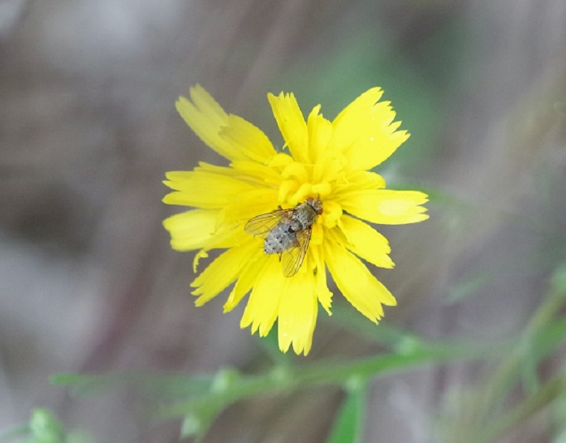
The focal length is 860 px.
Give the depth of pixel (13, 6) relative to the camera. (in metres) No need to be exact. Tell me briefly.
Somewhere near 0.11 m.
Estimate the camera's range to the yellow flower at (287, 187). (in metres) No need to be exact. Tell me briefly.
Somewhere near 0.08 m.
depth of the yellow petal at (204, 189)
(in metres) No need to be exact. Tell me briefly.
I'd say 0.08 m.
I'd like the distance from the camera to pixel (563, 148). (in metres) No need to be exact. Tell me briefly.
Roughly 0.10 m.
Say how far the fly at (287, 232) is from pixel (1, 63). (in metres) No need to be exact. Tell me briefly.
It's about 0.05 m.
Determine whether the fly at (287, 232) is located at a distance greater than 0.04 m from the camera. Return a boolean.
True
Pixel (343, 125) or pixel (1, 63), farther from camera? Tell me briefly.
Pixel (1, 63).
